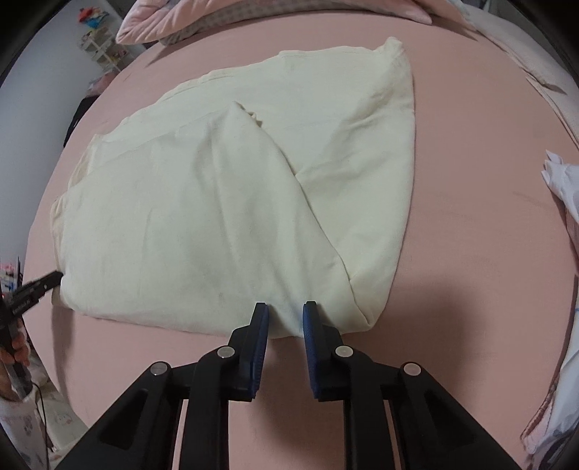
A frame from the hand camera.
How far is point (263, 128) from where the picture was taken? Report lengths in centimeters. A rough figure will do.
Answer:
16 centimeters.
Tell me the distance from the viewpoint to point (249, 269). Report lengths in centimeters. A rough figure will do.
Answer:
13 centimeters.
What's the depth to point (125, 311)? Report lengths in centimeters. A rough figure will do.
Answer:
15 centimeters.
